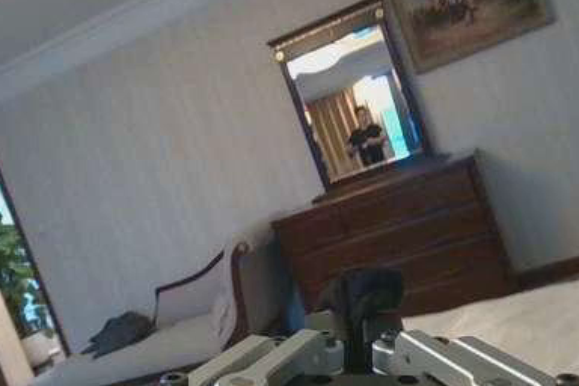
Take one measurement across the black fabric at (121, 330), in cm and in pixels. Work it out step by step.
Real size: about 41.7 cm
Opposite edges: (91, 343), (151, 319)
Size in the image = sqrt((151 - 91)^2 + (343 - 319)^2) = 65 px
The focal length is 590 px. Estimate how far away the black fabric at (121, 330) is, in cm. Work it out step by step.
Distance from the camera = focal length * real size / size in the image = 590 * 41.7 / 65 = 378.5 cm
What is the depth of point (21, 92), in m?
4.22
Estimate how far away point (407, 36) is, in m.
3.42
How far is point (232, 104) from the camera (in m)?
3.79
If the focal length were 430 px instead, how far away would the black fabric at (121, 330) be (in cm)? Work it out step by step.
Distance from the camera = focal length * real size / size in the image = 430 * 41.7 / 65 = 275.9 cm
